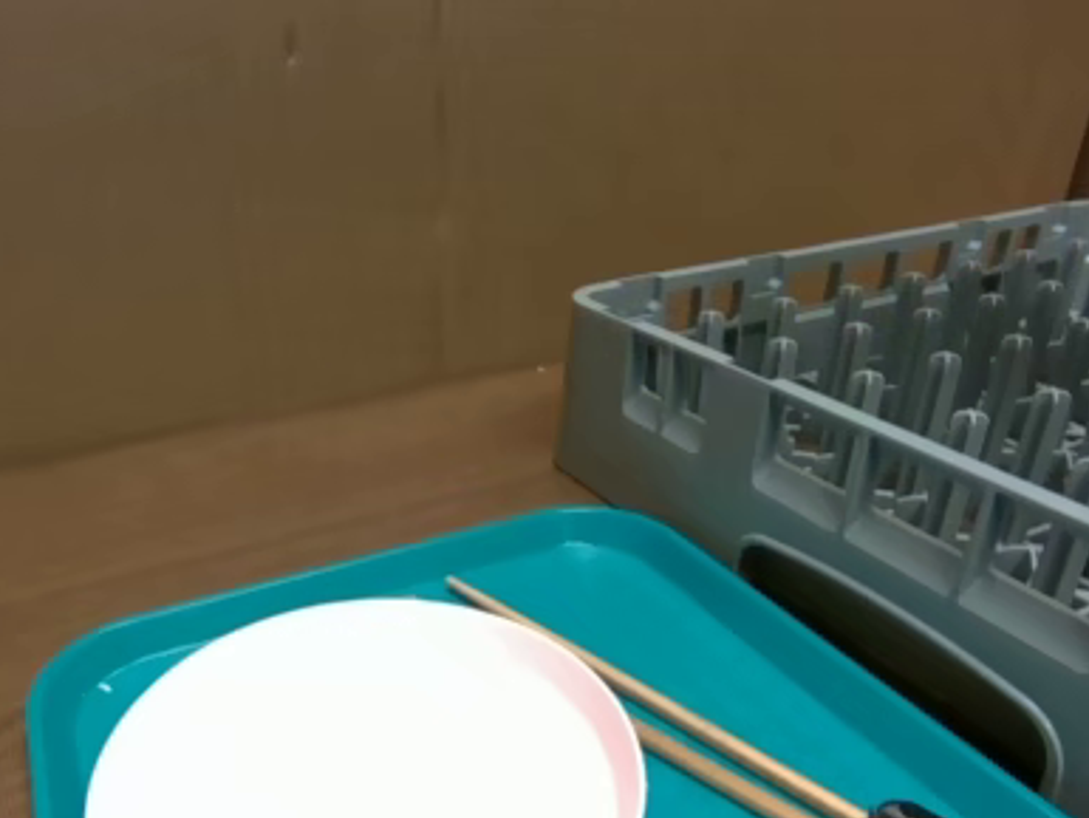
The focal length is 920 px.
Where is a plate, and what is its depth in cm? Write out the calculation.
Location: (363, 816)
Endpoints: (86, 808), (643, 808)
Span in the image = 643 - 86 = 557 px
Real span: about 18.0 cm
Depth = focal length * real span / span in the image = 920 * 18.0 / 557 = 29.7 cm
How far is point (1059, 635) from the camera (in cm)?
30.7
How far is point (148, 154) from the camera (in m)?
0.54
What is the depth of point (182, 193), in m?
0.55
